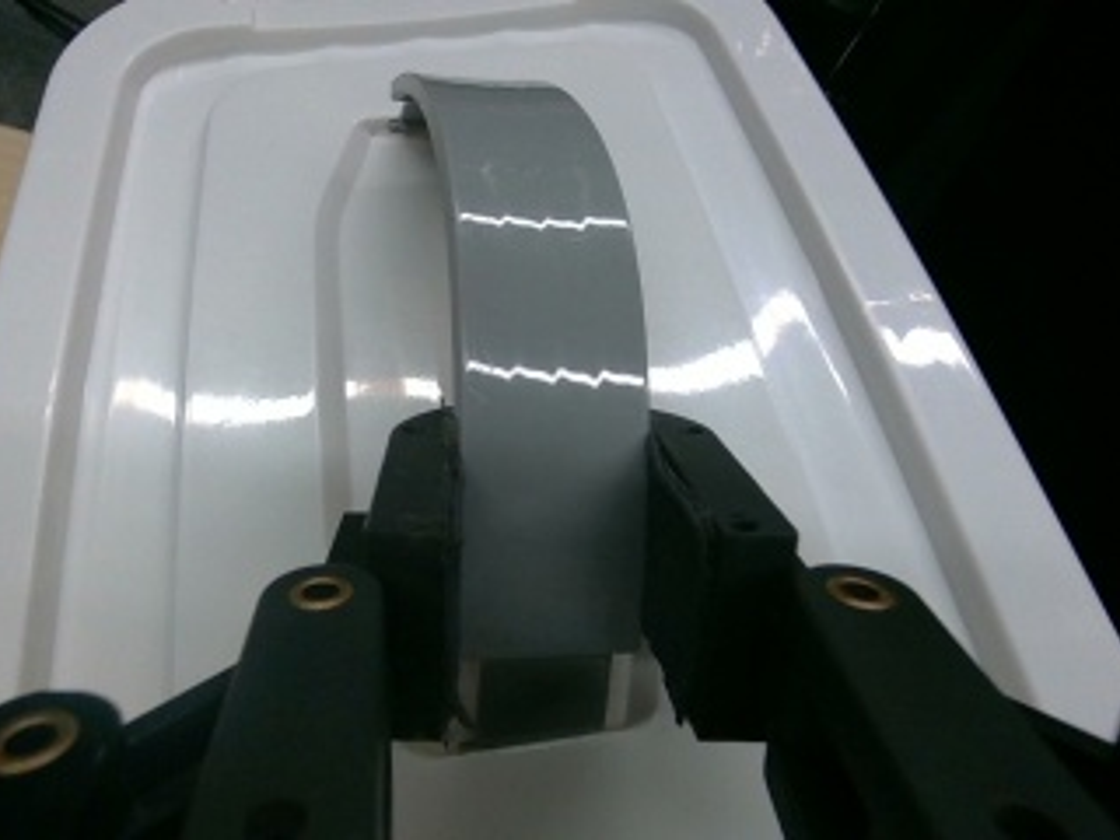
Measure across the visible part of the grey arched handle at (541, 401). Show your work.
Physical span ≈ 2.3 cm
Edge pixels: (456, 411), (644, 391)
Span in pixels = sqrt((644 - 456)^2 + (411 - 391)^2) = 189 px
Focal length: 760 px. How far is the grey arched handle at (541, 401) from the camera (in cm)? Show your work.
Distance = focal length * physical span / span in pixels = 760 * 2.3 / 189 = 9.2 cm
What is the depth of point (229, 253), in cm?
18.8
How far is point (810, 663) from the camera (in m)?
0.066
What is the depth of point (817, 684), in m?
0.064
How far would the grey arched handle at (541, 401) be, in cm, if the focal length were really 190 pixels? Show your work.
Distance = focal length * physical span / span in pixels = 190 * 2.3 / 189 = 2.3 cm
